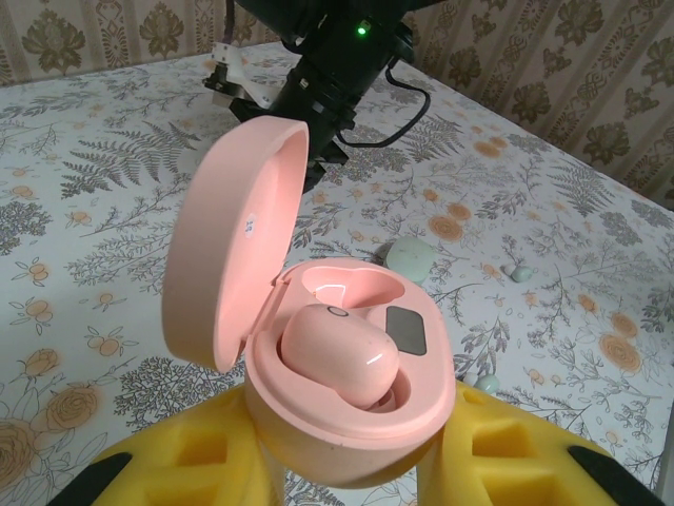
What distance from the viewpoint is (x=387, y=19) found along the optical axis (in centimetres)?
27.1

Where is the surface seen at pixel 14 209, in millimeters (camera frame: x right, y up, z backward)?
(-273, 37, -340)

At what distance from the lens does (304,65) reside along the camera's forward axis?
1.017 ft

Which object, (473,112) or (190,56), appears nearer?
(190,56)

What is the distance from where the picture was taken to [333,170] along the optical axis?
0.48 m

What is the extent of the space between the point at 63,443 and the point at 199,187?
249mm

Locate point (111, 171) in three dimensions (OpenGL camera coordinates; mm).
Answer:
(-223, 80, -396)

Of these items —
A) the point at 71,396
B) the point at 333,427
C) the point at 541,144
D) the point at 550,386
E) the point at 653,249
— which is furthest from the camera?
the point at 541,144

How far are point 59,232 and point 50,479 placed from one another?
0.19 meters

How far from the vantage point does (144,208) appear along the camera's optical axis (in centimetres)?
37.4

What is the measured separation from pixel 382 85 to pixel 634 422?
1.842 feet

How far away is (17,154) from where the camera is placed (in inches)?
15.09

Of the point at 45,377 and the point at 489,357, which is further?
the point at 489,357

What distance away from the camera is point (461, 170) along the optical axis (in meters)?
0.54

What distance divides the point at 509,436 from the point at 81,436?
26.1 centimetres

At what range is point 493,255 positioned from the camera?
0.44m

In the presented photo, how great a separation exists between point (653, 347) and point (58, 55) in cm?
74.4

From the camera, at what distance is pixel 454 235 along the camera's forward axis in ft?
1.46

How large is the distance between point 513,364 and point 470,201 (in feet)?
0.72

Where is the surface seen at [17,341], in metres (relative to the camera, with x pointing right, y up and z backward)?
(-0.214, -0.058, -0.268)

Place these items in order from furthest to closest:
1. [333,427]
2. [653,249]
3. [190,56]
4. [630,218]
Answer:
[190,56]
[630,218]
[653,249]
[333,427]

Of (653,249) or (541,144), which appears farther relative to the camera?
(541,144)

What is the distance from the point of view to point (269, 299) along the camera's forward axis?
9.2cm
